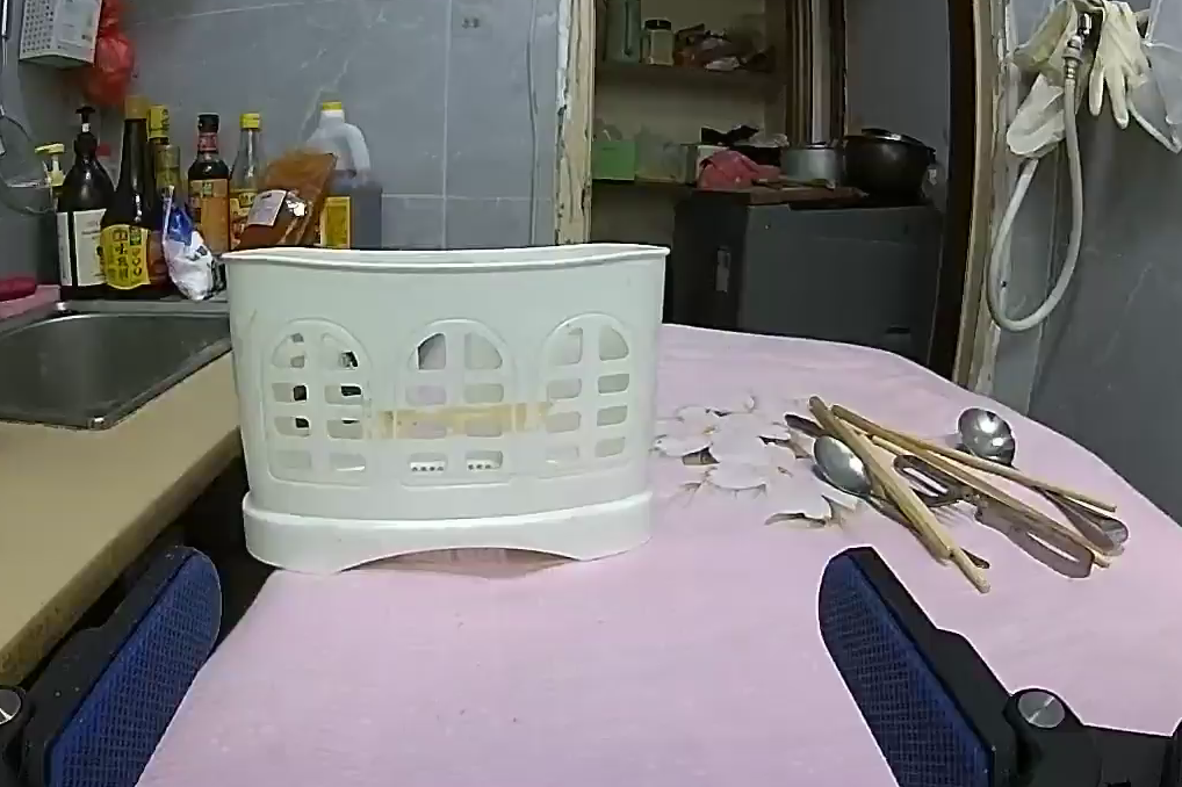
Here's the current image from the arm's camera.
Does the part of the sink at [89, 366] lie within pixel columns width / 2 to width?
Answer: No.
The sink at [89, 366] lands on which side, right or left, if the image is flipped side-to-side?
Answer: Right.
